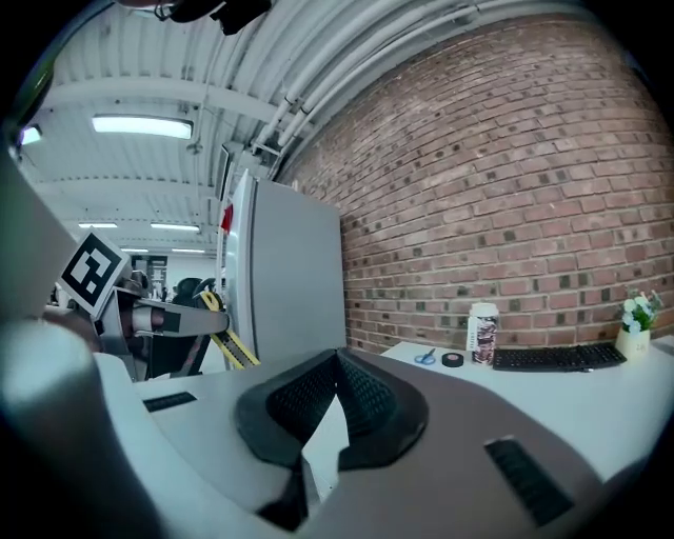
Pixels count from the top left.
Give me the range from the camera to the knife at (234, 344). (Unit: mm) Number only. 175
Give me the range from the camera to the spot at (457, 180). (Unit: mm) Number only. 489
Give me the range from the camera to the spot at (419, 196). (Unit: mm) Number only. 613
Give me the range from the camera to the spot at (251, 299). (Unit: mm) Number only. 531
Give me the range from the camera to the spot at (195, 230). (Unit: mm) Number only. 3188
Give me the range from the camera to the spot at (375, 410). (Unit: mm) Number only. 63
